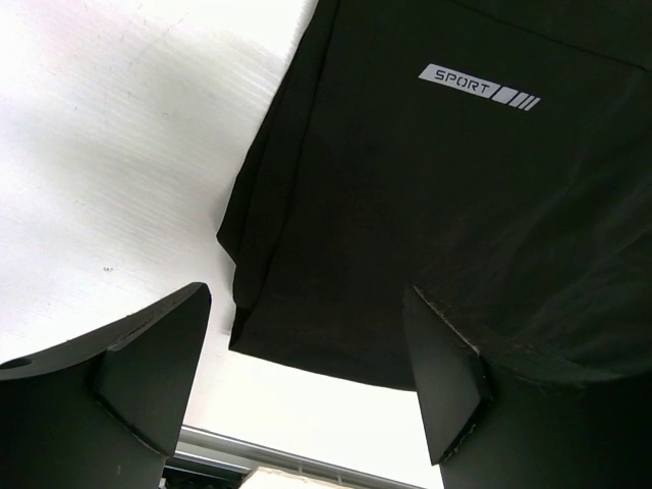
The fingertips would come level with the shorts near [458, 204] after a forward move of 9.9 cm.
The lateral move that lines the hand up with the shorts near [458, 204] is 9.3 cm right.
